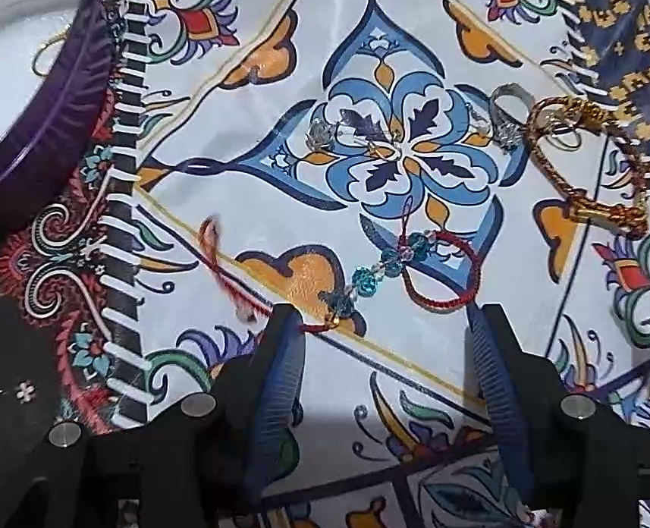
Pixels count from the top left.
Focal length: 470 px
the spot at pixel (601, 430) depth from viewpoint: 2.7 inches
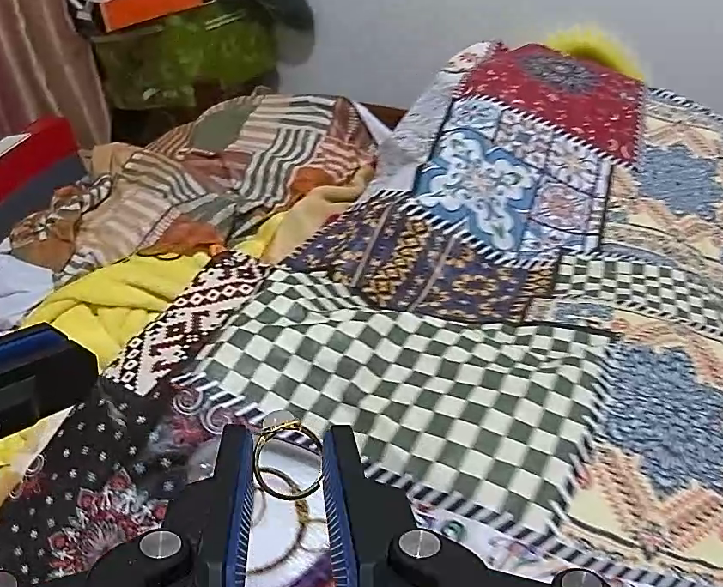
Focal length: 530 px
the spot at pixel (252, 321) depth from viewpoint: 14.3 inches
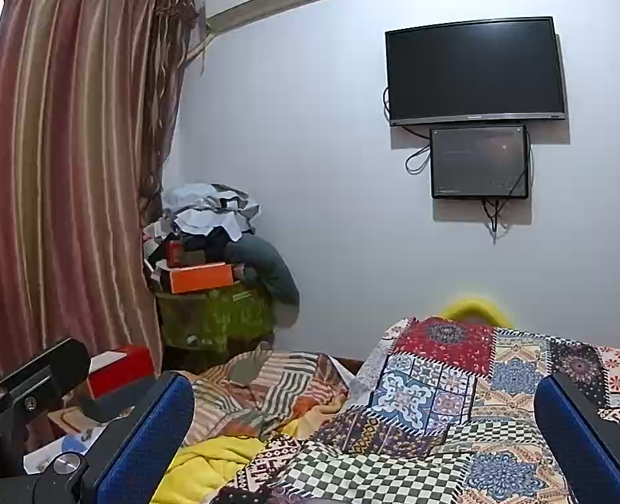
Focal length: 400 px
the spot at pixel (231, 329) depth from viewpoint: 70.4 inches
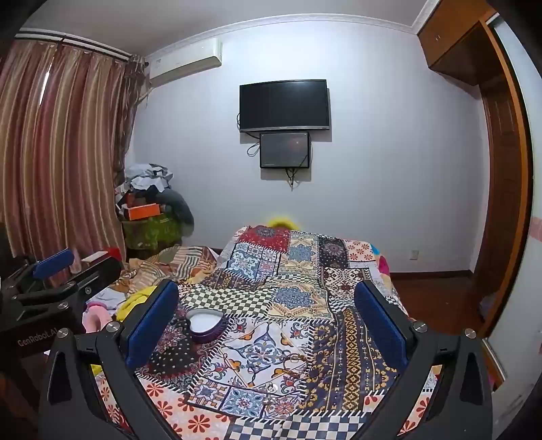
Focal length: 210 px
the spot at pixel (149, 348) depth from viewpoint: 2.7 inches
